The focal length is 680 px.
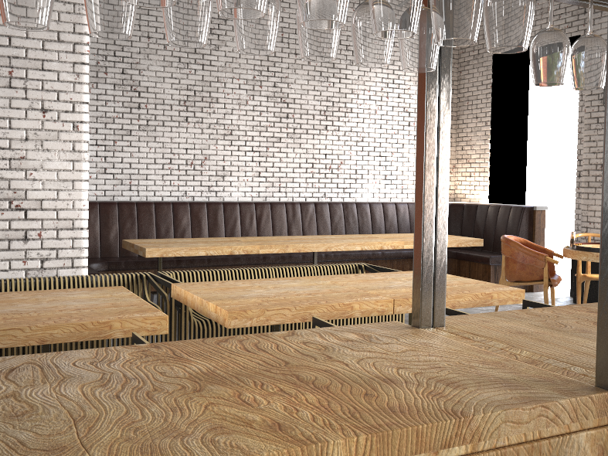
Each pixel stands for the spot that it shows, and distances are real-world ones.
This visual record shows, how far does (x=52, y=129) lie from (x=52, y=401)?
12.9 feet

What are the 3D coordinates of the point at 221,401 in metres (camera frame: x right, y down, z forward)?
(-0.14, 0.29, 1.16)

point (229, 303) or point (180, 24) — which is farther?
point (229, 303)

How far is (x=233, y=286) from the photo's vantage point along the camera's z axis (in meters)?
4.26

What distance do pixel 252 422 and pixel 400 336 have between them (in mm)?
692

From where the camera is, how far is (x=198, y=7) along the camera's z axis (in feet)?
4.24

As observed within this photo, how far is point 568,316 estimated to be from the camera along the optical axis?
198 cm

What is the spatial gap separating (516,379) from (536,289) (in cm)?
830

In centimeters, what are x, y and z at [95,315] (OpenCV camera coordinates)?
(-99, 42, 327)

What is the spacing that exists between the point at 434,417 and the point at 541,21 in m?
9.21

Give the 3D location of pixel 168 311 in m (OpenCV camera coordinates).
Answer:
(-0.90, 0.55, 4.53)

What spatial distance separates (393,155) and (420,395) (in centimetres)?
928

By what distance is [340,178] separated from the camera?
9.93m

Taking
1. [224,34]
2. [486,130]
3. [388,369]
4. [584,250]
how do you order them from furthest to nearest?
[486,130]
[224,34]
[584,250]
[388,369]

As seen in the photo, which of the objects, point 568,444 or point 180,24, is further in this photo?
point 180,24

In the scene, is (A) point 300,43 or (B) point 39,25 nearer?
(B) point 39,25

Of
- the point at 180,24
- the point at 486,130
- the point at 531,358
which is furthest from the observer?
the point at 486,130

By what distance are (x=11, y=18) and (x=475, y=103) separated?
32.5ft

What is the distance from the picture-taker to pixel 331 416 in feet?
3.62

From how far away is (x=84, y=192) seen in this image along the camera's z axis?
4865 millimetres

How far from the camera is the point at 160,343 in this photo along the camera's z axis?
1562 millimetres

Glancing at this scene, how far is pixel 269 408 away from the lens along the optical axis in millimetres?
1135

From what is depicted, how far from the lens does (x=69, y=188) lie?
4814mm
